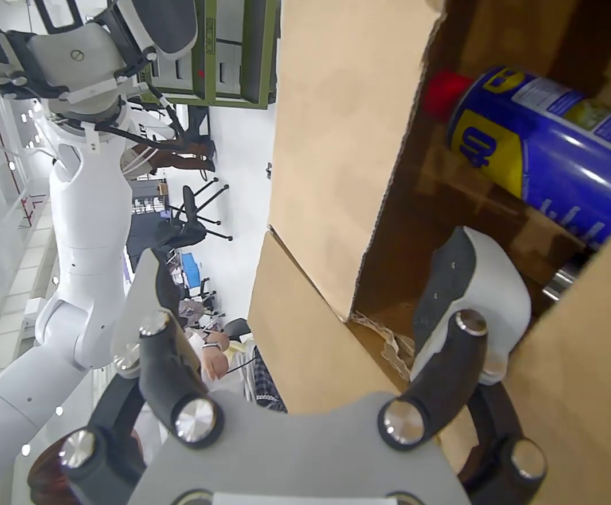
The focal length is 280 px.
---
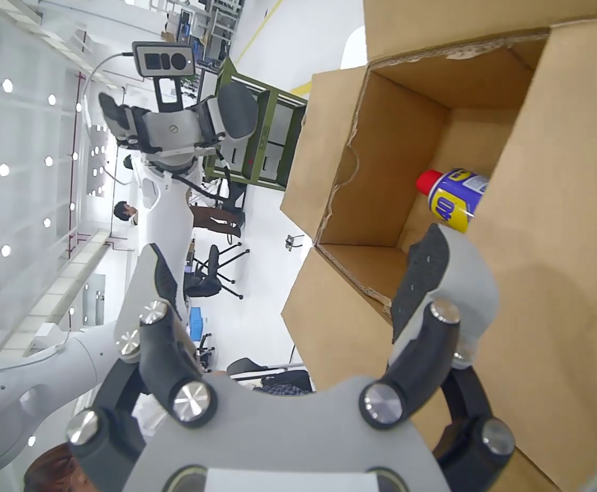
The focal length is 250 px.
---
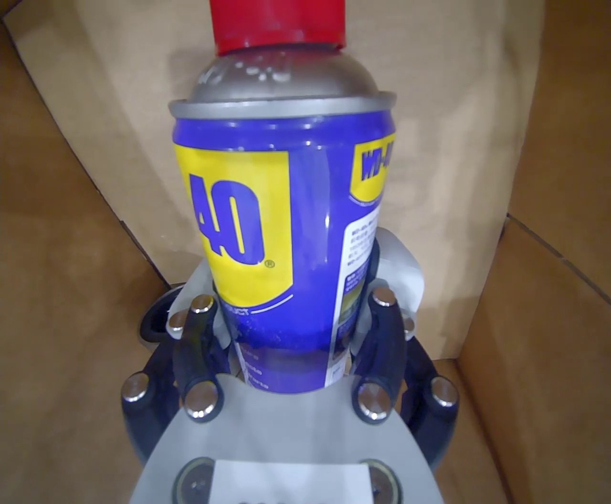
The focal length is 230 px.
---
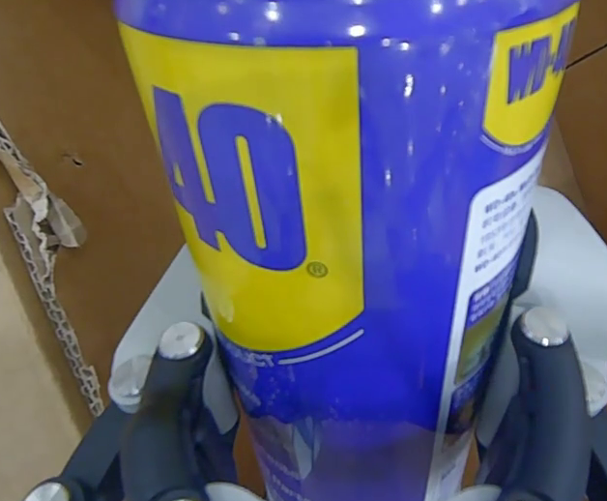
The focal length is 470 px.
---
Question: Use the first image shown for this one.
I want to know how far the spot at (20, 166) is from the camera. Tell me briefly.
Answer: Around 190.4 inches.

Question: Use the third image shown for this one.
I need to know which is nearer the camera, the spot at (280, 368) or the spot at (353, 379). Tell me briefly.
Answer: the spot at (353, 379)

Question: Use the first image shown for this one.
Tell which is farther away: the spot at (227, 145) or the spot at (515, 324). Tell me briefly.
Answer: The spot at (227, 145) is the farther one.

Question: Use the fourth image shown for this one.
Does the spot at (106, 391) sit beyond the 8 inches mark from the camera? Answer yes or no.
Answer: no

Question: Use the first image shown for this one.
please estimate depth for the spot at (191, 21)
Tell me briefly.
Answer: 7.2 inches or so.

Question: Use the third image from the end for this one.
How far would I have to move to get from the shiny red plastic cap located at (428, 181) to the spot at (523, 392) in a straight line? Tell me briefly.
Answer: It comes to 9.5 inches.

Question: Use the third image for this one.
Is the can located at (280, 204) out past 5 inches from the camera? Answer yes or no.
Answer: no

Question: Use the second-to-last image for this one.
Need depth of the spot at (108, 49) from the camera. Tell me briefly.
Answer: Roughly 3.3 inches from the viewpoint.

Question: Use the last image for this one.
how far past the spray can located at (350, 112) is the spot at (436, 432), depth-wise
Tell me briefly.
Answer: That's about 1.5 inches.

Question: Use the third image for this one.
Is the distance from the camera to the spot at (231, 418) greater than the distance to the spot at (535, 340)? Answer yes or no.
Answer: no

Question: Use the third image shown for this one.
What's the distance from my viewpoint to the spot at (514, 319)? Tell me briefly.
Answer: Around 4.6 inches.

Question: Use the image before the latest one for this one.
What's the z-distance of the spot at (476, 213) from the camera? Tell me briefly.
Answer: About 4.5 inches.

